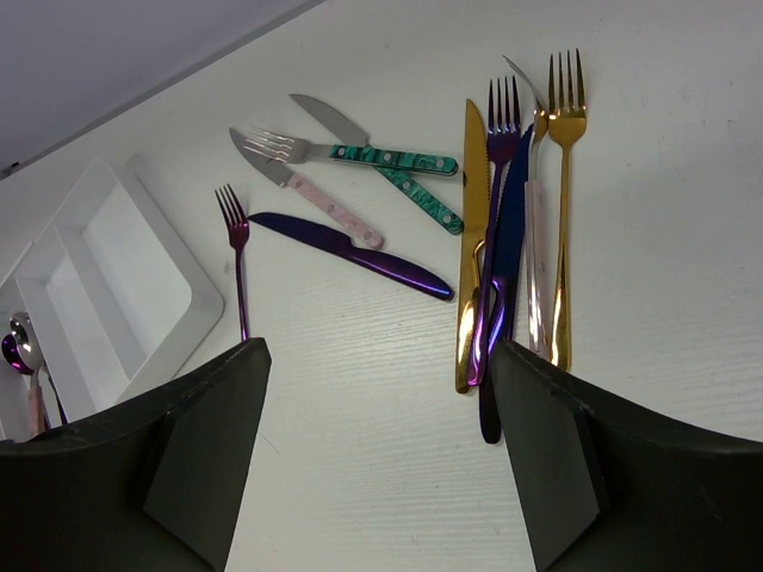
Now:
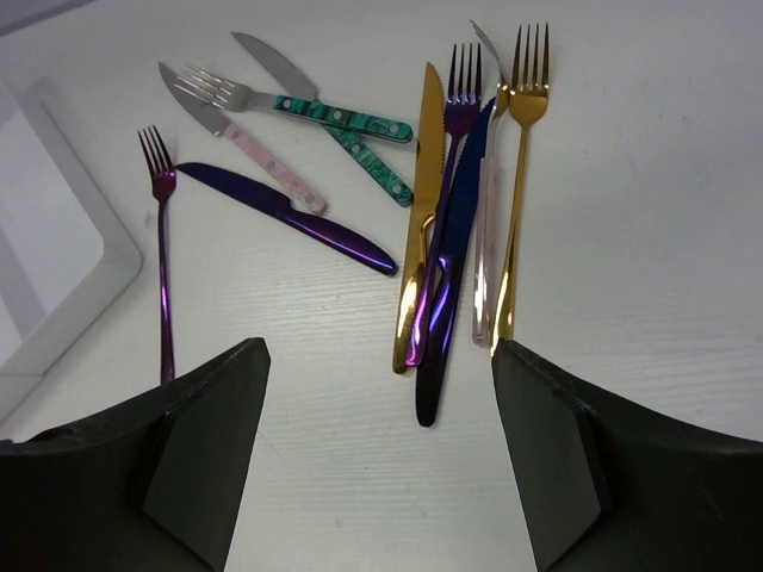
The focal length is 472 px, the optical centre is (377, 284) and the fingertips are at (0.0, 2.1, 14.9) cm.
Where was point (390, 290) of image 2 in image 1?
[448, 314]
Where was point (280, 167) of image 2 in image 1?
[339, 209]
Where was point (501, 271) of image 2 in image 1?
[554, 287]
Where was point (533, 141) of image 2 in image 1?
[575, 161]
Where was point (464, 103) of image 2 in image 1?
[504, 132]
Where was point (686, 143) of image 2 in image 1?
[733, 144]
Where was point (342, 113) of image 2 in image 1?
[391, 155]
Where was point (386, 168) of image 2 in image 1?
[436, 200]
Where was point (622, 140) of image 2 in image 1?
[666, 148]
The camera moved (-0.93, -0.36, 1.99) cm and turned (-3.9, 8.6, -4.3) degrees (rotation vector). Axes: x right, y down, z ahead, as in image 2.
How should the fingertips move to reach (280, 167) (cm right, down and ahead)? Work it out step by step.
Match in image 1: (339, 209)
Lens distortion: small
Without the rotation = (339, 209) rotated by (3.9, -8.6, 4.3) degrees = (273, 168)
Parallax in x = 273 − 280 = -7 px, too small to triangulate
Depth ≈ 34.3 cm
Right of the camera = (x − centre x) × depth / focal length = (280 − 377) × 34.3 / 472 = -7.0 cm
Down from the camera = (y − centre y) × depth / focal length = (167 − 284) × 34.3 / 472 = -8.5 cm
From the fingertips = (right, down, depth) − fingertips = (-7.0, -8.5, 34.3) − (0.0, 2.1, 14.9) = (-7.0, -10.6, 19.4) cm
Would closing now pinch that exact spot? no
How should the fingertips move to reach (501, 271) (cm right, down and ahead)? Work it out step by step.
Match in image 1: (554, 287)
Lens distortion: small
Without the rotation = (554, 287) rotated by (3.9, -8.6, 4.3) degrees = (478, 266)
Parallax in x = 478 − 501 = -23 px
Pixels from centre = 478 − 377 = 101 px
Depth = (focal length × move right − pixels from centre × move ahead) / parallax = (472 × (-0.93) − 101 × 1.99) / (-23) = (-438.96 − 200.99) / (-23) = -639.95 / (-23) = 27.8 cm
Right of the camera = (x − centre x) × depth / focal length = (501 − 377) × 27.8 / 472 = 7.3 cm
Down from the camera = (y − centre y) × depth / focal length = (271 − 284) × 27.8 / 472 = -0.8 cm
From the fingertips = (right, down, depth) − fingertips = (7.3, -0.8, 27.8) − (0.0, 2.1, 14.9) = (7.3, -2.9, 12.9) cm
Would closing now pinch that exact spot? no
